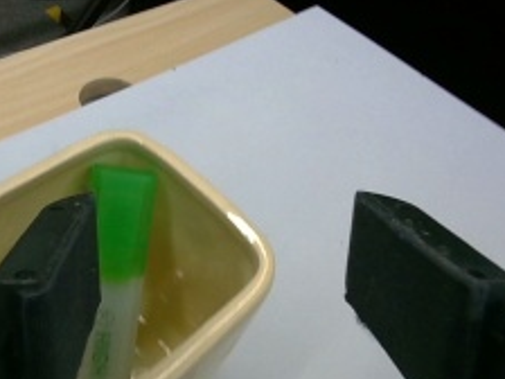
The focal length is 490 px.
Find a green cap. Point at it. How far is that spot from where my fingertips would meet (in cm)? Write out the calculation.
Where the fingertips would meet: at (229, 222), depth ≈ 11.2 cm
Green cap: at (122, 186), depth ≈ 17.2 cm
Ahead = object depth − fingertip depth = 17.2 − 11.2 = 6.0 cm
Right of the fingertips ≈ -3.2 cm
Down from the fingertips ≈ -0.9 cm
Distance = √(ahead² + right² + down²) = √(6.0² + (-3.2)² + (-0.9)²) = 6.9 cm
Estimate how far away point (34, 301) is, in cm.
6.8
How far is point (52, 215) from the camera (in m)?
0.093
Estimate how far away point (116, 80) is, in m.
0.405
